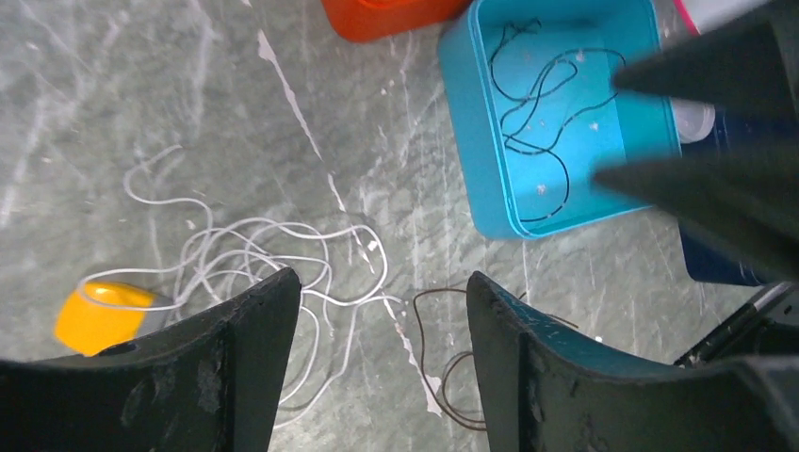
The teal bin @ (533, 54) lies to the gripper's right.
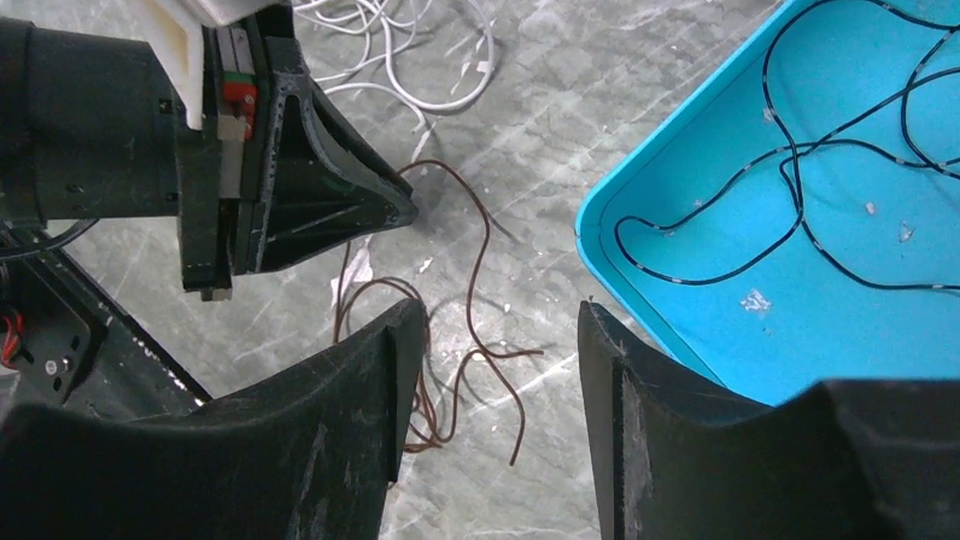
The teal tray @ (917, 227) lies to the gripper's right.
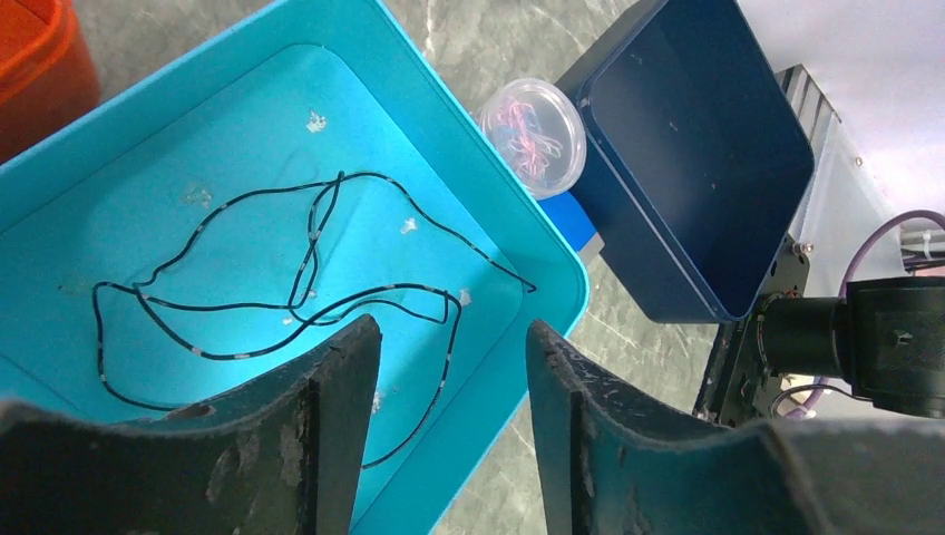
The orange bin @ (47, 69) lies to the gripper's left.
